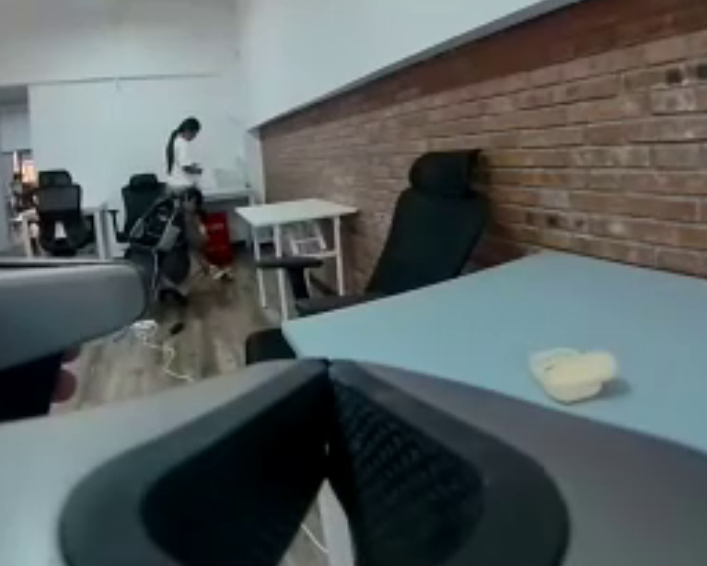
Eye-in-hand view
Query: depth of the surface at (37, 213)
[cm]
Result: 334.5
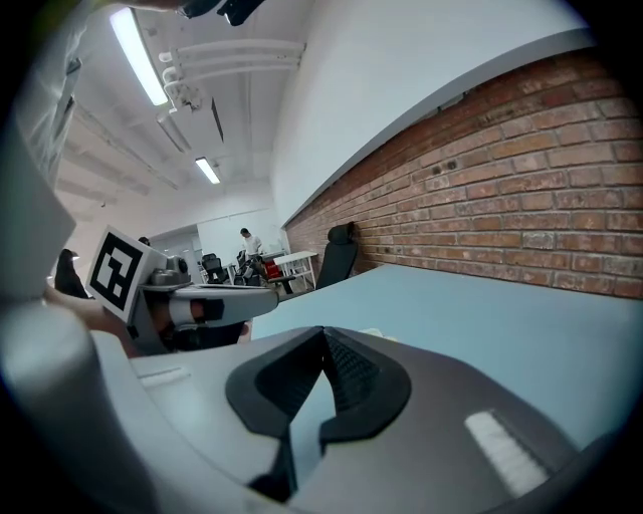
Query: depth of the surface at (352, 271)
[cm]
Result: 135.6
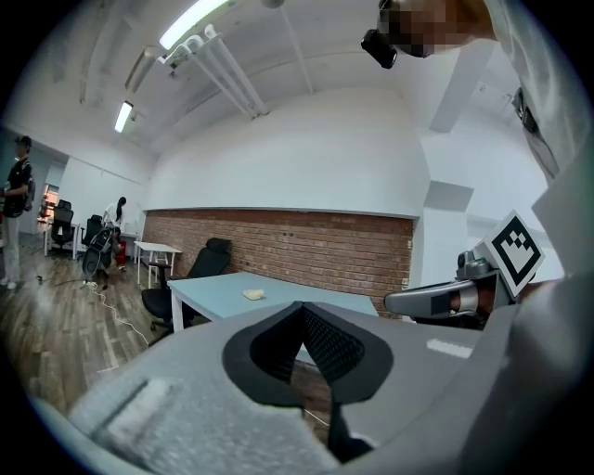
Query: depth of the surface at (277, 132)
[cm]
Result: 138.1
